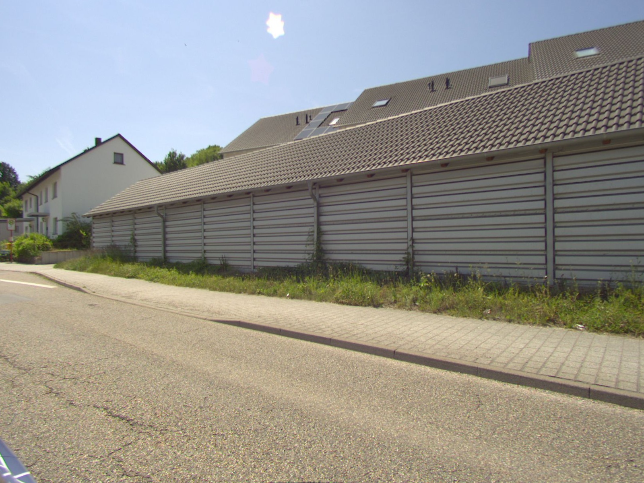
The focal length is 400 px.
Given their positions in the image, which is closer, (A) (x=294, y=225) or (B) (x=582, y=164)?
(B) (x=582, y=164)

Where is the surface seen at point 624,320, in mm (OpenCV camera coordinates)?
(4185, 1071, 5717)

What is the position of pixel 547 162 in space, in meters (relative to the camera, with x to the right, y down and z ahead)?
(4.11, -1.42, 7.50)

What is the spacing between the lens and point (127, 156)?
32.7 metres

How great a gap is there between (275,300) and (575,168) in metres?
6.52

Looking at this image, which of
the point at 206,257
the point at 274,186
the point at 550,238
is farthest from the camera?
the point at 206,257

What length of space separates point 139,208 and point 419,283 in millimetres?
12948

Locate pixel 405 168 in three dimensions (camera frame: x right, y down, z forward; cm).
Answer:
(180, -155, 884)

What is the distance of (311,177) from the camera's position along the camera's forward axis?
10690mm

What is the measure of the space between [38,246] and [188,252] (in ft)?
54.7

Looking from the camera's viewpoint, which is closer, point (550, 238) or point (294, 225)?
point (550, 238)

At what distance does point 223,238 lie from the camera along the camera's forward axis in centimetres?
1369

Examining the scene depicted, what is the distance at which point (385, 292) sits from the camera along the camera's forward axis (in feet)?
27.7

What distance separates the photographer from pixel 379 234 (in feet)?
31.7

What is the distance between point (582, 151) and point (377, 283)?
448cm

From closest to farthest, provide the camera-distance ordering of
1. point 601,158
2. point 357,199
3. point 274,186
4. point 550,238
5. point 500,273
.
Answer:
point 601,158
point 550,238
point 500,273
point 357,199
point 274,186

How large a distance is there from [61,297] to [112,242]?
9311 millimetres

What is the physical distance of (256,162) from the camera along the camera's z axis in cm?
1501

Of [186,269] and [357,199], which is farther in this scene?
[186,269]

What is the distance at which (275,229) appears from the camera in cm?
1207

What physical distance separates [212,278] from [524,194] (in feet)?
29.9

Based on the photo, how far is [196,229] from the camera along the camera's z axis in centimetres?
1471

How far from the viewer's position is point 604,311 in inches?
239
